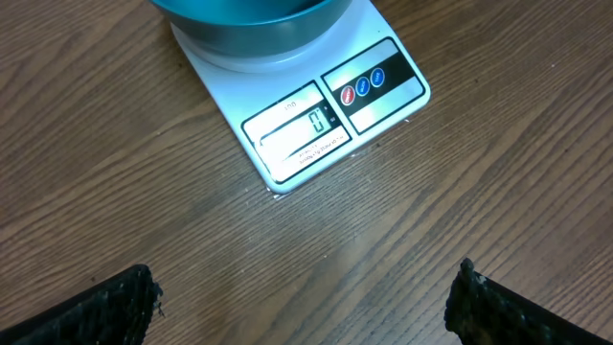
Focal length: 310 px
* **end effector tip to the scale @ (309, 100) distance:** 16.9 cm
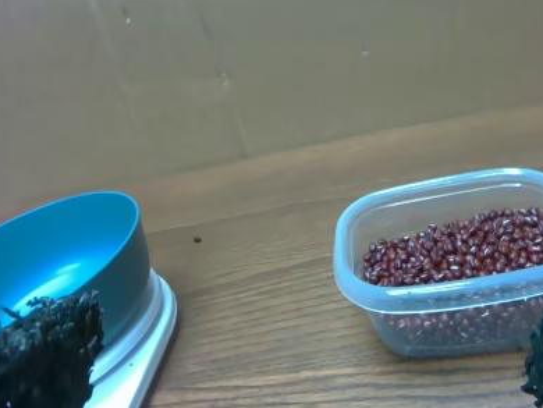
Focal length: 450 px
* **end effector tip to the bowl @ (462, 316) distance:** 18.7 cm
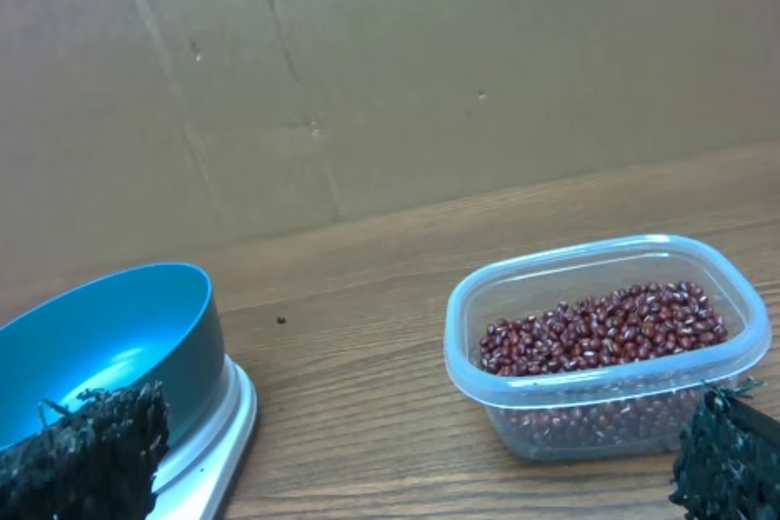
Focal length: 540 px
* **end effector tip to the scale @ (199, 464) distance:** 27.9 cm
